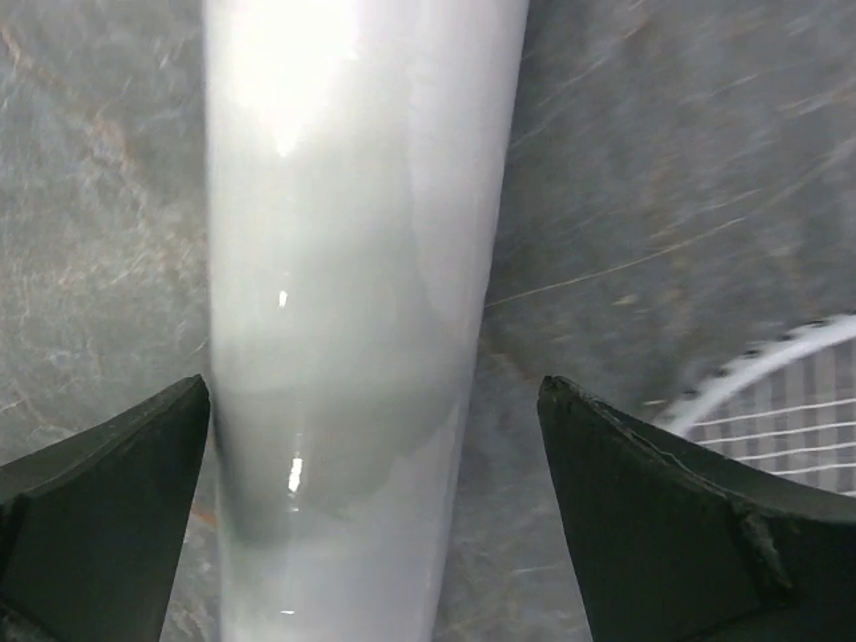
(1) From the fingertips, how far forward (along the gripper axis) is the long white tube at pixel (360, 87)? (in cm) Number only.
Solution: 2.0
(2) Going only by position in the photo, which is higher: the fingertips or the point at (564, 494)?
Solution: The fingertips.
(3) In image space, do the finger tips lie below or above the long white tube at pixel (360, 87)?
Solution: Below.
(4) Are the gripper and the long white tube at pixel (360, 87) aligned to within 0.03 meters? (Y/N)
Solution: N.
